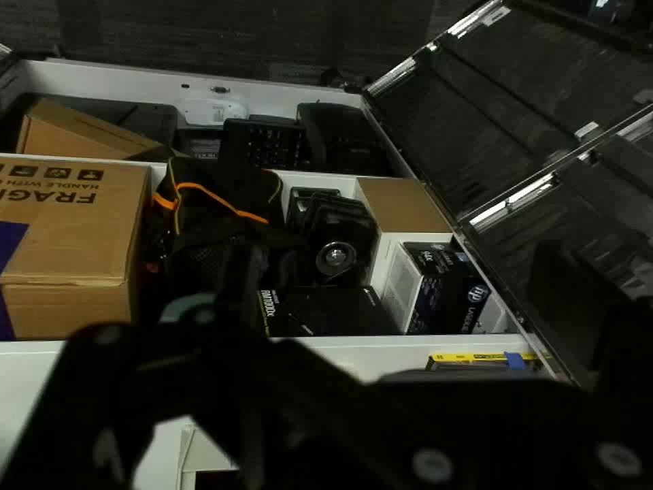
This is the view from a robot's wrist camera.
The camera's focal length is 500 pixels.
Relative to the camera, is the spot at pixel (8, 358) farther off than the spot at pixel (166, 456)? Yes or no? no
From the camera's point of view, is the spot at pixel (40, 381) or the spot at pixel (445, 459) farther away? the spot at pixel (40, 381)
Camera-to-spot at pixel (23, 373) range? approx. 20.1 inches
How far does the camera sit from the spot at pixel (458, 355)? approx. 22.1 inches
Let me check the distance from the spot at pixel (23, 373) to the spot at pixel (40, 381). approx. 0.7 inches
